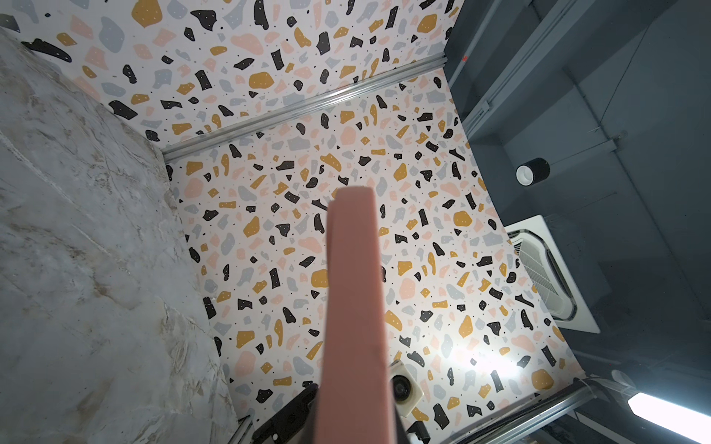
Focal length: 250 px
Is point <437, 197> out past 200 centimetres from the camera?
no

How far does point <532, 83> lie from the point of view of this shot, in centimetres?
232.4 centimetres

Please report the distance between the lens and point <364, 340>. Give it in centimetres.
5.6 centimetres

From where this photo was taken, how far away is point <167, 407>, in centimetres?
41.1 centimetres

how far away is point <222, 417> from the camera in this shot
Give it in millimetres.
543 millimetres

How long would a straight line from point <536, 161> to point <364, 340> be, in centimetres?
239.5 centimetres

